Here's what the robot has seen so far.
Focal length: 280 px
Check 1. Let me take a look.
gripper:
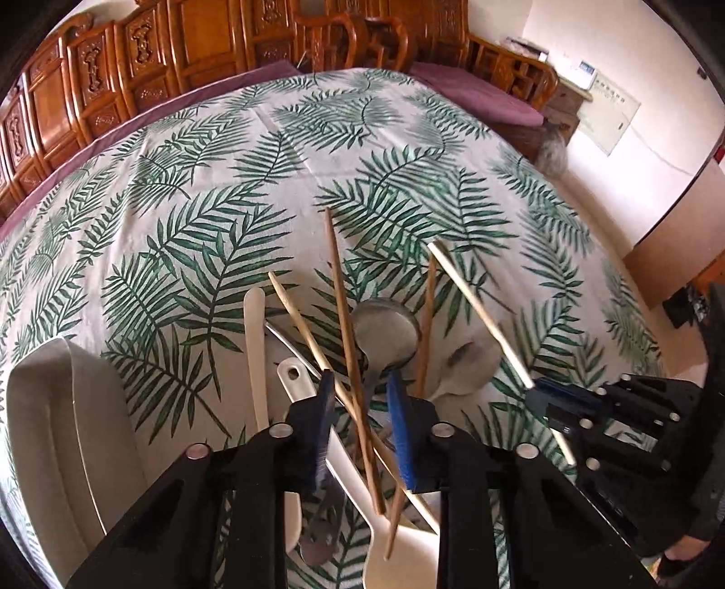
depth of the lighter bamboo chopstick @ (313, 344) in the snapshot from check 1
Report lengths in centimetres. 15.1 cm.
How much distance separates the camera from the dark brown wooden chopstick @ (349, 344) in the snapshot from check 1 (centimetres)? 14.7 cm.
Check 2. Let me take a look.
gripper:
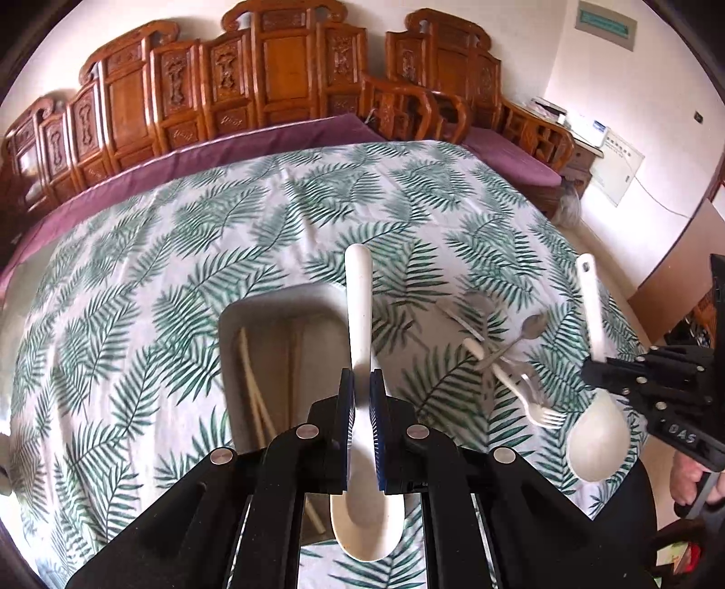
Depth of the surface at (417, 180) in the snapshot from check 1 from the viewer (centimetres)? 24.2 cm.
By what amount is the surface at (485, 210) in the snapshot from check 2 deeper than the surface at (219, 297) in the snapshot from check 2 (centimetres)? 15.9 cm.
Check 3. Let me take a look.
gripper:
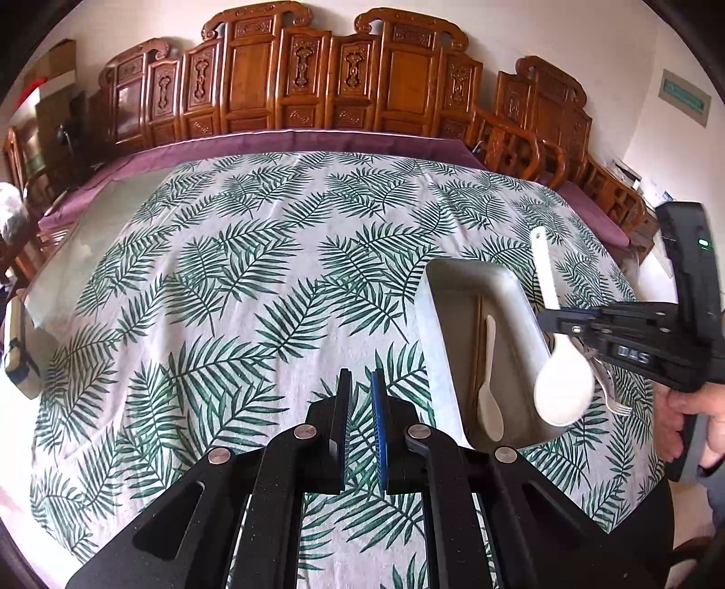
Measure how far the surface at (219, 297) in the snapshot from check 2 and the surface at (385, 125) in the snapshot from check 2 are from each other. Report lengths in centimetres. 90.9 cm.
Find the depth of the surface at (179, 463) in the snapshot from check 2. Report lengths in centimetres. 18.9 cm.
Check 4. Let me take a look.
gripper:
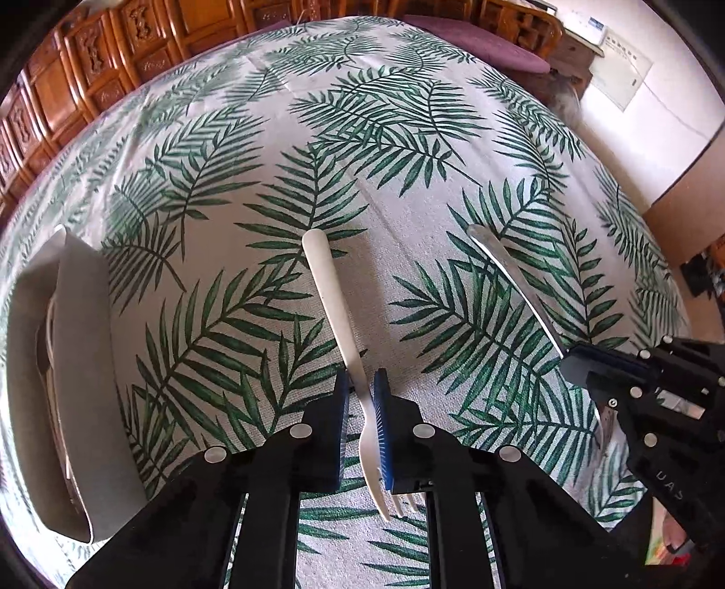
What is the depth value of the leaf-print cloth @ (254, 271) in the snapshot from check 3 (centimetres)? 32.5 cm.
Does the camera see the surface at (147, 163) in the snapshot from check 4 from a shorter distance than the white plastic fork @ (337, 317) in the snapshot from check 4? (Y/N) N.
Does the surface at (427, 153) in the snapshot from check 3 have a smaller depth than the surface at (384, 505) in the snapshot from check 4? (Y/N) N.
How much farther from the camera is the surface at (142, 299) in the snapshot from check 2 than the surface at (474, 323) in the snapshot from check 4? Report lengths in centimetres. 14.8 cm.
